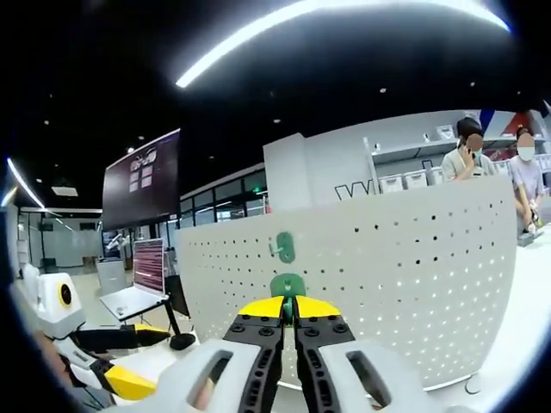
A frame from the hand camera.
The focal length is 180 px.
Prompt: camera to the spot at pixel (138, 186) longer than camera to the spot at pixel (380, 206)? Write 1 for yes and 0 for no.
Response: 1

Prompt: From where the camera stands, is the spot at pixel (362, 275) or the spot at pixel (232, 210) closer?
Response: The spot at pixel (362, 275).

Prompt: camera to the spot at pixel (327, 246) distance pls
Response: 233 millimeters.

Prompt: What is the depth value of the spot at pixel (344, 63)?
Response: 1466 millimeters.

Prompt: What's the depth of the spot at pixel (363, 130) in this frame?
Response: 2510 millimeters.

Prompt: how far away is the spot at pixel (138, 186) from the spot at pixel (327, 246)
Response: 762 millimeters.

